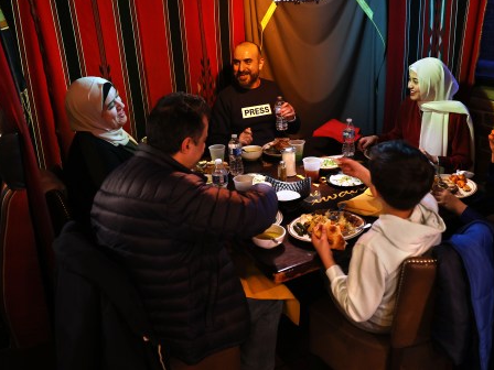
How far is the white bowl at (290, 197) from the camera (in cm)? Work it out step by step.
Endpoints: (276, 196), (301, 196)
Physical size ≈ 13.5 cm
Size in pixels = 301 − 276 = 25 px
Focal length ≈ 440 px
Distance from the camera = focal length × physical size ÷ size in pixels = 440 × 13.5 ÷ 25 = 237.6 cm
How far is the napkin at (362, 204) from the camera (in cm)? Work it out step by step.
Endpoints: (339, 203), (379, 203)
Physical size ≈ 21.1 cm
Size in pixels = 379 − 339 = 40 px
Distance from the camera = focal length × physical size ÷ size in pixels = 440 × 21.1 ÷ 40 = 232.1 cm
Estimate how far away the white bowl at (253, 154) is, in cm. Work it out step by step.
Endpoints: (241, 153), (262, 153)
Physical size ≈ 15.1 cm
Size in pixels = 262 − 241 = 21 px
Distance from the camera = focal length × physical size ÷ size in pixels = 440 × 15.1 ÷ 21 = 316.4 cm
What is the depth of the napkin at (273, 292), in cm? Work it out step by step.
Endpoints: (239, 272), (299, 314)
Physical size ≈ 34.5 cm
Size in pixels = √((299 − 239)² + (314 − 272)²) = 73 px
Distance from the camera = focal length × physical size ÷ size in pixels = 440 × 34.5 ÷ 73 = 207.9 cm
